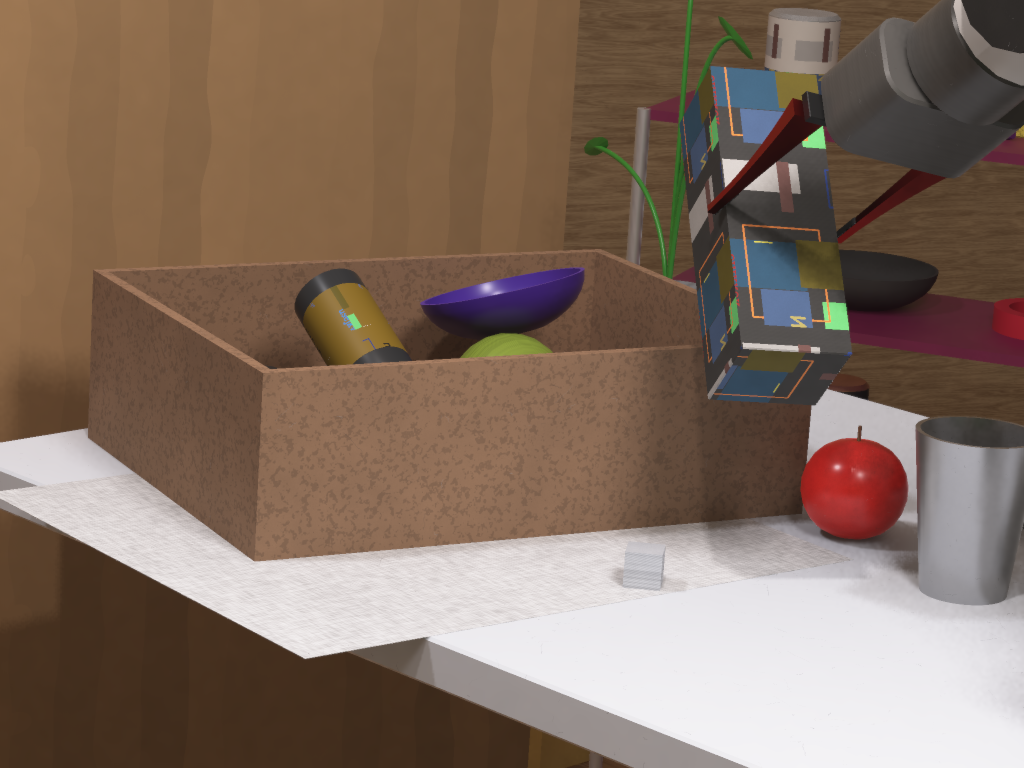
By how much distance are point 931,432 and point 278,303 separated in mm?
507

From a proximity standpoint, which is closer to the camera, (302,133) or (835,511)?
(835,511)

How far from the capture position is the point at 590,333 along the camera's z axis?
2360mm

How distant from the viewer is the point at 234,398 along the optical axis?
195.9 centimetres

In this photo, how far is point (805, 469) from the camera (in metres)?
2.075

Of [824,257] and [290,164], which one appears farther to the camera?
[290,164]

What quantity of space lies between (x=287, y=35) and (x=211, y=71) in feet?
0.254

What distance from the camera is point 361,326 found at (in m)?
2.112

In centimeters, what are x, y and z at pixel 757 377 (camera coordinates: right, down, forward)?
(14.7, -0.4, 189.4)

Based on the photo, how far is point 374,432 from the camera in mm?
1962

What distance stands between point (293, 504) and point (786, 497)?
1.190ft

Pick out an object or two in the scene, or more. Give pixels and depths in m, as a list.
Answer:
- cup (968, 507): 1.931 m
- block (644, 566): 1.937 m

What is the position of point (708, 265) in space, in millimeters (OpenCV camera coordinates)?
(120, -73, 1930)

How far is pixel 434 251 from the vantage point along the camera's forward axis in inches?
101.71

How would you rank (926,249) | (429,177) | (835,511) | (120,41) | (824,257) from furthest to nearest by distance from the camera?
(926,249)
(429,177)
(120,41)
(835,511)
(824,257)

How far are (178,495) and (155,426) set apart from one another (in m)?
0.057

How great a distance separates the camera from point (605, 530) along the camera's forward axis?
2.059 m

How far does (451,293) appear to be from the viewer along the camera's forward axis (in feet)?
7.427
